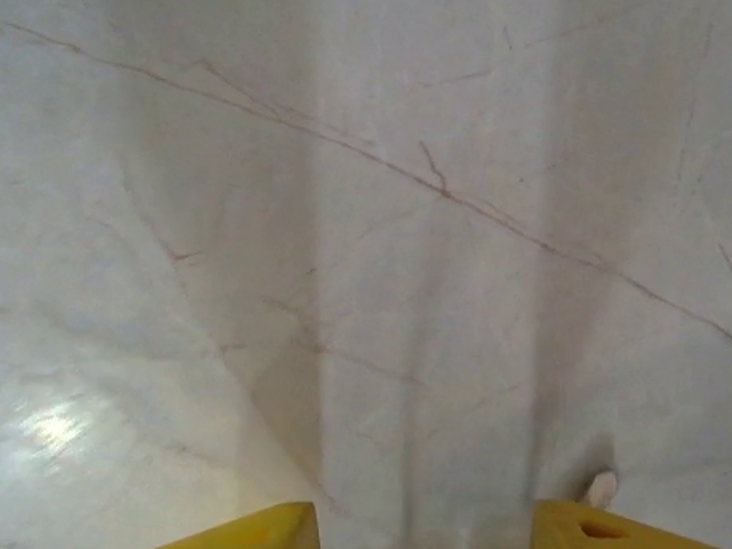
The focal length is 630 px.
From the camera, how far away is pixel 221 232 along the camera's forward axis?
0.301ft

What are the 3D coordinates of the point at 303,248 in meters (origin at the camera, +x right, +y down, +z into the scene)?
(-0.009, -0.004, 0.092)

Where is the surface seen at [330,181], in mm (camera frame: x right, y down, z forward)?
(-5, -13, 91)

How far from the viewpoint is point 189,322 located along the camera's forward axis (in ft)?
0.307

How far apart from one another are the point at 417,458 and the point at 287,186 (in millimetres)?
45

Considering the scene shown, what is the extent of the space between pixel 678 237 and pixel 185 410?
78mm

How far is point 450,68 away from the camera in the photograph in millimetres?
88

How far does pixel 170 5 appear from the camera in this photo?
8.8 centimetres

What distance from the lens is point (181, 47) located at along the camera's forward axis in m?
0.089

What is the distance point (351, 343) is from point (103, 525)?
4.8 cm

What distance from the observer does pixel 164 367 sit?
94 mm

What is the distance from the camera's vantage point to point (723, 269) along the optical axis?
0.091 metres

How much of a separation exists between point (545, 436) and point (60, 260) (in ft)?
0.250

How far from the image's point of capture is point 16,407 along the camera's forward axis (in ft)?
0.313

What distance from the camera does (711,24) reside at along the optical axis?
8.7 cm

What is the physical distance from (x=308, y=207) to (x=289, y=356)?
0.022m

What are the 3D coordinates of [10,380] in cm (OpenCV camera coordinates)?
(-5.2, 1.6, 9.5)

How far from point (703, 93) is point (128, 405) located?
0.096 m
